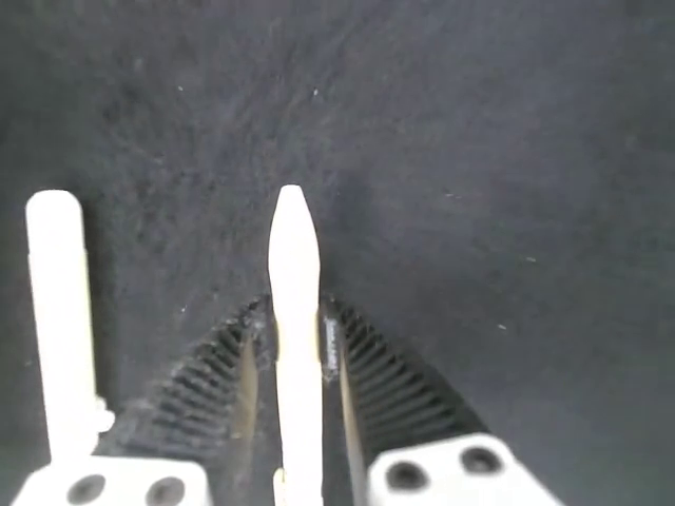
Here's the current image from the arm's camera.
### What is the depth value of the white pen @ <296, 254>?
Approximately 12.5 cm.

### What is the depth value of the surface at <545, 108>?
Approximately 12.2 cm.

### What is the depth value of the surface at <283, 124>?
Approximately 12.0 cm.

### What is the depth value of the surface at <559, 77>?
Approximately 11.9 cm.

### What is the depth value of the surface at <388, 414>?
Approximately 9.0 cm.

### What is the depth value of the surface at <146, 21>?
Approximately 11.2 cm.

